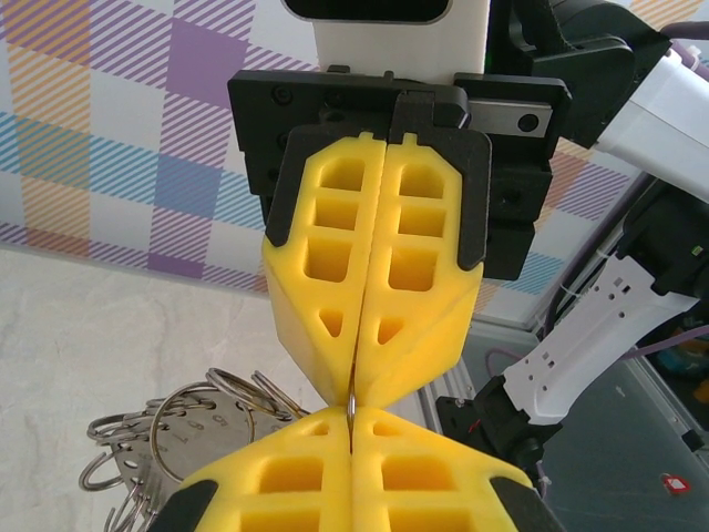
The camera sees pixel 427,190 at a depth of 4.3 in.
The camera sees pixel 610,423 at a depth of 28.7 in.
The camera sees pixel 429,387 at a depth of 25.9 in.
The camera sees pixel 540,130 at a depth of 5.2 in.
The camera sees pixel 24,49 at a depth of 20.1 in.
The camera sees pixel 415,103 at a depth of 4.6 in.
